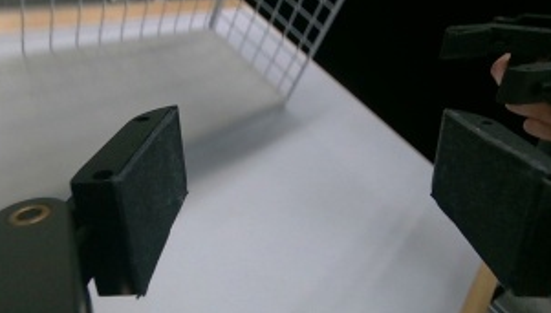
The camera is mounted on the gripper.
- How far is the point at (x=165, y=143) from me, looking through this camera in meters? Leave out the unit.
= 0.095
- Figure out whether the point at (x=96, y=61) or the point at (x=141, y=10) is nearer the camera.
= point at (x=96, y=61)
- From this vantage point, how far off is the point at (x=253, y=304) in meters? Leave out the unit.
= 0.312
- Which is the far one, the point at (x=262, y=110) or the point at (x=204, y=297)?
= point at (x=262, y=110)
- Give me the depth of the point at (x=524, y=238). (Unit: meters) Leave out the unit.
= 0.077
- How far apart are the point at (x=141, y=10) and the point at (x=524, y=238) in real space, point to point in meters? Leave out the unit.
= 0.512
